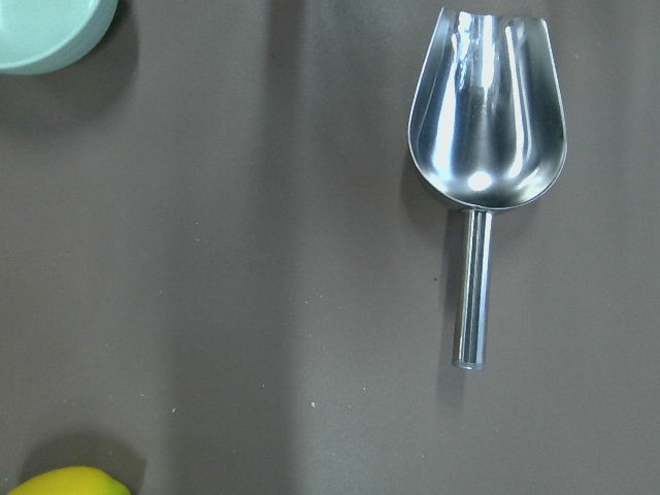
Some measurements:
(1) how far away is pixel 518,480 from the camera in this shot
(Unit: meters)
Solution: approx. 0.327 m
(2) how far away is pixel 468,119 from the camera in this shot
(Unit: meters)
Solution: approx. 0.312 m
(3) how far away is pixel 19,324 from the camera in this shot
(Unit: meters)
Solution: approx. 0.335 m
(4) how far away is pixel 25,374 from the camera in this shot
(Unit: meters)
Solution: approx. 0.334 m
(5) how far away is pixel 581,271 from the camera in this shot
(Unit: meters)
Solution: approx. 0.329 m
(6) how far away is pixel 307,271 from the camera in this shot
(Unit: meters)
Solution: approx. 0.332 m
